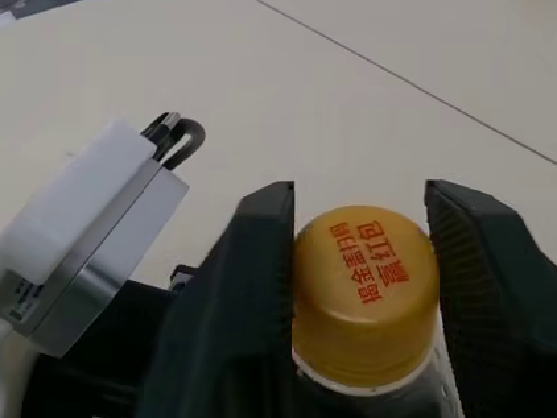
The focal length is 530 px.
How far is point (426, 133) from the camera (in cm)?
37.6
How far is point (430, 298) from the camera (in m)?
0.083
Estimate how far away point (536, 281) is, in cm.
6.7
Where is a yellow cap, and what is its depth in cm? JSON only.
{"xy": [363, 267], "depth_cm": 8.7}
